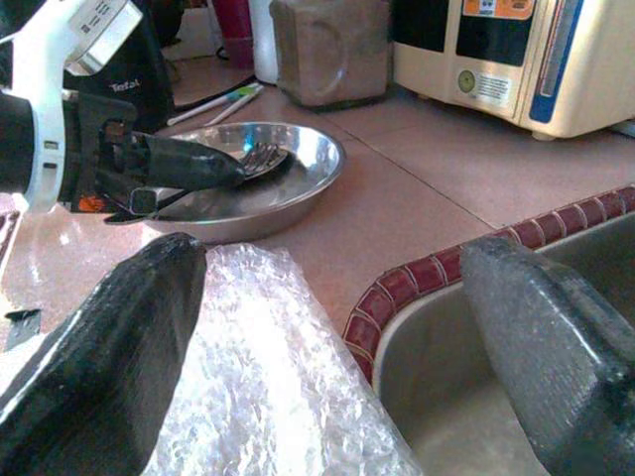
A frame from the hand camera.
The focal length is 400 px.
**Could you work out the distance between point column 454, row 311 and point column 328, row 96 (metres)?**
They're about 0.279 m apart.

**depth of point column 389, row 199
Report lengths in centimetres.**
That's 28.0 cm.

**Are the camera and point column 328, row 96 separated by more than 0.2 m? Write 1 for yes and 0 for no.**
1

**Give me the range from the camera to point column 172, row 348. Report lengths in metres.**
0.075 m or so.

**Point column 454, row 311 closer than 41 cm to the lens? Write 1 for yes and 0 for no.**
1

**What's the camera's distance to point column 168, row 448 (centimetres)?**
Estimated at 12.5 cm.

